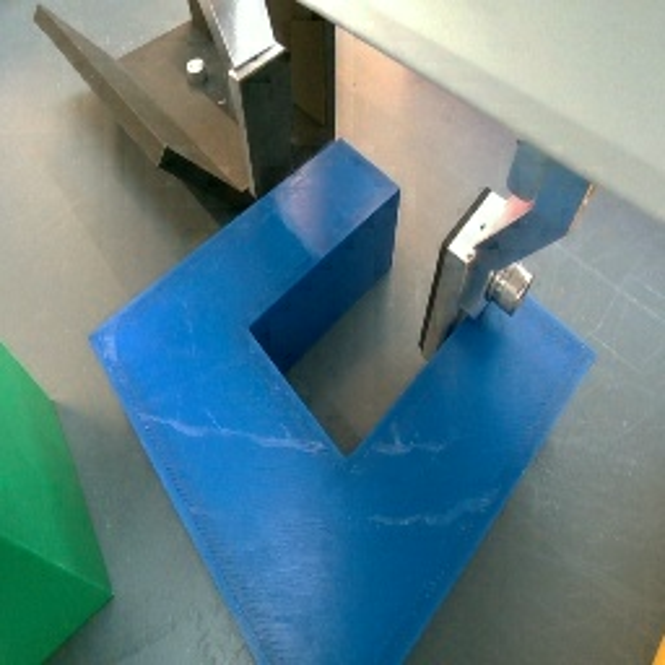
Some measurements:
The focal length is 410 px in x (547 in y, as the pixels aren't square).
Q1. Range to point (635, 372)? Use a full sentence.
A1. Looking through the camera, point (635, 372) is about 13.9 centimetres away.

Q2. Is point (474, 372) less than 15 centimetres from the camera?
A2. yes

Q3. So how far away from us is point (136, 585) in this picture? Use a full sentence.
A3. Along the camera's viewing axis, point (136, 585) is 11.3 centimetres out.

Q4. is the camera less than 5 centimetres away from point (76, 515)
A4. no

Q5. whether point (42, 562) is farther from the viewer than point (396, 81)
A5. no

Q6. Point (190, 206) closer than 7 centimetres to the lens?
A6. no

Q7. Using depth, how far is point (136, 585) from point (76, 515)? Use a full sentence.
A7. Taking depth into account, point (136, 585) and point (76, 515) are 2.2 centimetres apart.

